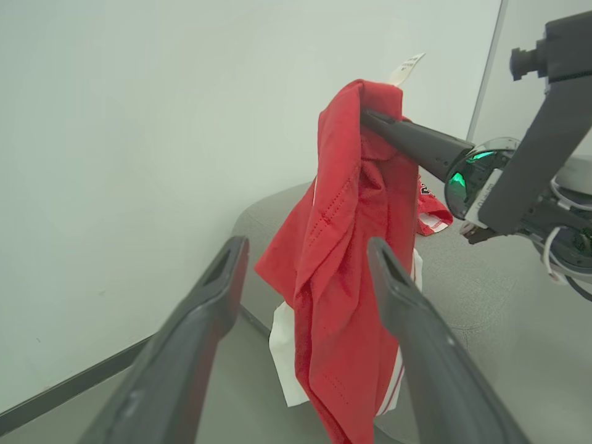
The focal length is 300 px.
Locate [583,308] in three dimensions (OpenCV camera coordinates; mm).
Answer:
(933, 278, 898)

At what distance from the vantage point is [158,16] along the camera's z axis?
1.628ft

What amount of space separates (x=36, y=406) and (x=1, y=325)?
214 mm

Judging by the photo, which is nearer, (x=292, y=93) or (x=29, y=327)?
(x=29, y=327)

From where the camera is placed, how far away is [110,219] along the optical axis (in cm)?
56.3

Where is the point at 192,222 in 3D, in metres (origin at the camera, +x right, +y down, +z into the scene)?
(-0.231, 0.003, 0.686)

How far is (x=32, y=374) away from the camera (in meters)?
0.56

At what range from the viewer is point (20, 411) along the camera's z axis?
1.828ft

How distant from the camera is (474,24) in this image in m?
1.08

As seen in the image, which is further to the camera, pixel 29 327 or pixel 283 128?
pixel 283 128

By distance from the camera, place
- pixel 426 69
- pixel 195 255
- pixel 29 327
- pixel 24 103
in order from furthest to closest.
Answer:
pixel 426 69, pixel 195 255, pixel 29 327, pixel 24 103

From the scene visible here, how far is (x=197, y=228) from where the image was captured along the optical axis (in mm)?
701

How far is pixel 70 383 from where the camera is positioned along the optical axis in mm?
613

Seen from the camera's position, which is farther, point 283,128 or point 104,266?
point 283,128

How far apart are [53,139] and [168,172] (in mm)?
188

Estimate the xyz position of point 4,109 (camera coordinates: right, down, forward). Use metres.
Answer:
(-0.404, -0.156, 0.411)

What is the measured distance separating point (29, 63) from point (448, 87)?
128.8 centimetres

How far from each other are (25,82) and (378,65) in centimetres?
83.2

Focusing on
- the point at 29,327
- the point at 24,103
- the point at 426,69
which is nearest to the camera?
the point at 24,103

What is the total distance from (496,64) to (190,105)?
1142 millimetres

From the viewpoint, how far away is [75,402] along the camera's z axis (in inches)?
23.87

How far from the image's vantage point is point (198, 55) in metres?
0.56

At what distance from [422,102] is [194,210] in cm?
90.2
